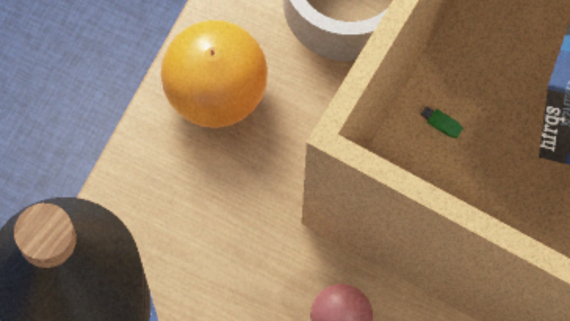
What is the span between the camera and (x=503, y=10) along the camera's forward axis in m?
1.183

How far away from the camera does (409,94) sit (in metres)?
1.160

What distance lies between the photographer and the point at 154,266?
111.8 centimetres

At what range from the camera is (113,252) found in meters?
0.855

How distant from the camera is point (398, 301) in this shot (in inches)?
43.77
